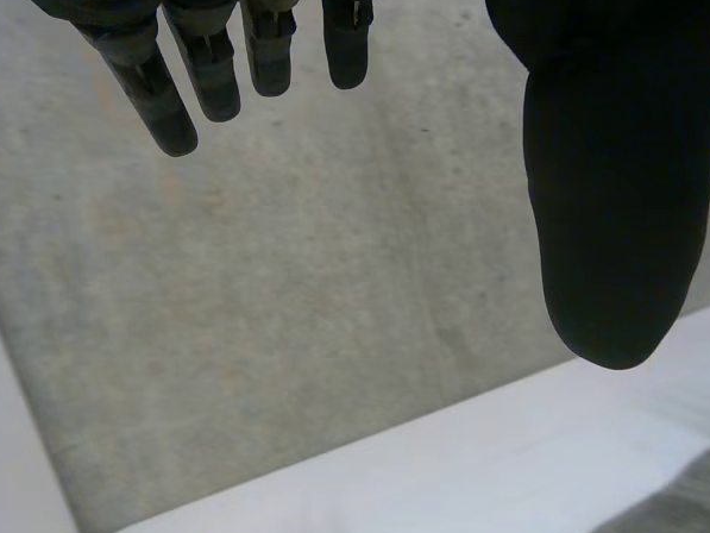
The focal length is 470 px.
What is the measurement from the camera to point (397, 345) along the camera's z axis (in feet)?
2.368

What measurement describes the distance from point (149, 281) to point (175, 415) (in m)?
0.197

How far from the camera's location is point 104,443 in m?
0.660

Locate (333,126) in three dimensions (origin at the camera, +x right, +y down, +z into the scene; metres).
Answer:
(-0.031, -0.204, 0.682)

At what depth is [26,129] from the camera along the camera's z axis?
618mm

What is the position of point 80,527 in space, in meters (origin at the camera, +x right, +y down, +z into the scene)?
(-0.381, 0.363, 0.650)

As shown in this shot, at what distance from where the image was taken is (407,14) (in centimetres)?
68.6

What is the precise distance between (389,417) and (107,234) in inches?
19.23

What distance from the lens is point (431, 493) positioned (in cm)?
54.3

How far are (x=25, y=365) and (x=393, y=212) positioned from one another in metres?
0.553

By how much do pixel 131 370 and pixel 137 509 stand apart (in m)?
0.205

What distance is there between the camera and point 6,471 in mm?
555

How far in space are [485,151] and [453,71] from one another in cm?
13.0

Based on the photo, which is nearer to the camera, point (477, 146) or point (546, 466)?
point (546, 466)

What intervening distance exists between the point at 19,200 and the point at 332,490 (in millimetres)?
563

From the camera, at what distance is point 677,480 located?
0.436 metres

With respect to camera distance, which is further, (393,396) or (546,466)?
(393,396)

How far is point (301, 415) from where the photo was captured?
2.311 ft

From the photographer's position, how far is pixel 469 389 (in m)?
0.746

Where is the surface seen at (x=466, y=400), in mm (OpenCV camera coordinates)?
(179, 214, 742)
